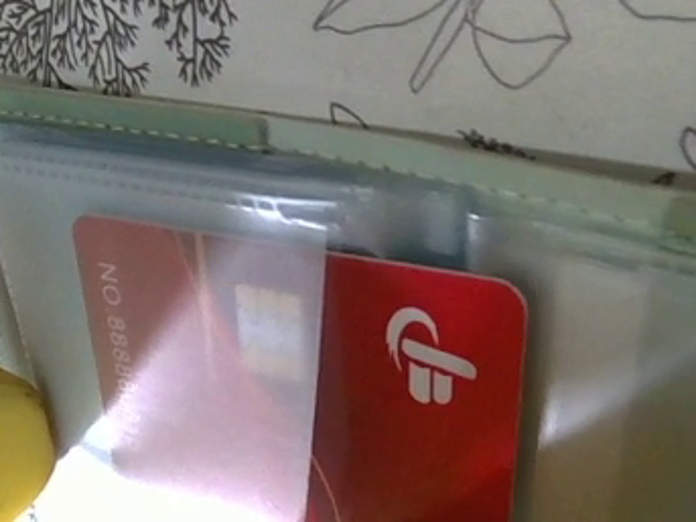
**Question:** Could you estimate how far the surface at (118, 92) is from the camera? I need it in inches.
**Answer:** It's 4.0 in away.

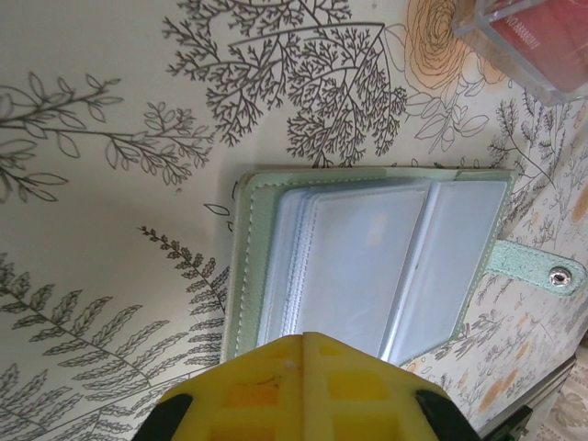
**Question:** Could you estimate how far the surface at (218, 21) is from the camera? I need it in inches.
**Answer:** It's 3.0 in away.

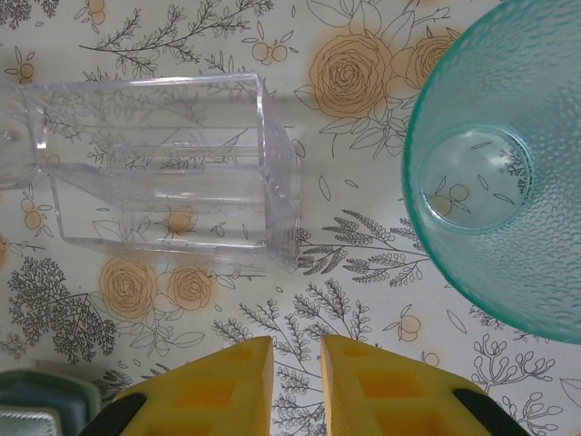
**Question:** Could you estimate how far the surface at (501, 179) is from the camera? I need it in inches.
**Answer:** It's 6.4 in away.

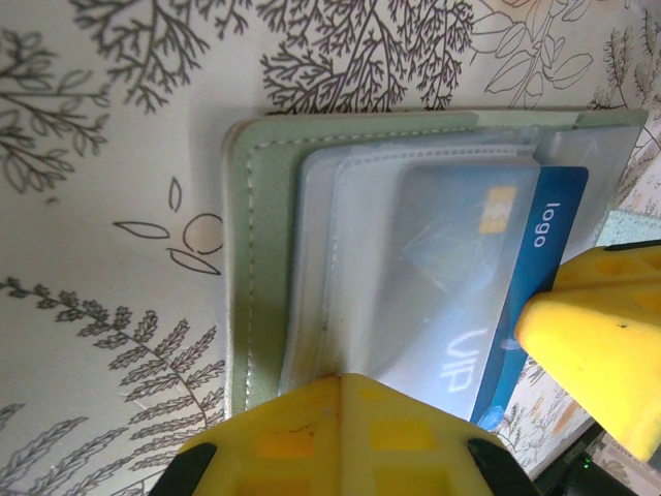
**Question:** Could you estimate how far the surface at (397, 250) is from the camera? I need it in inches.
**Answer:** It's 3.4 in away.

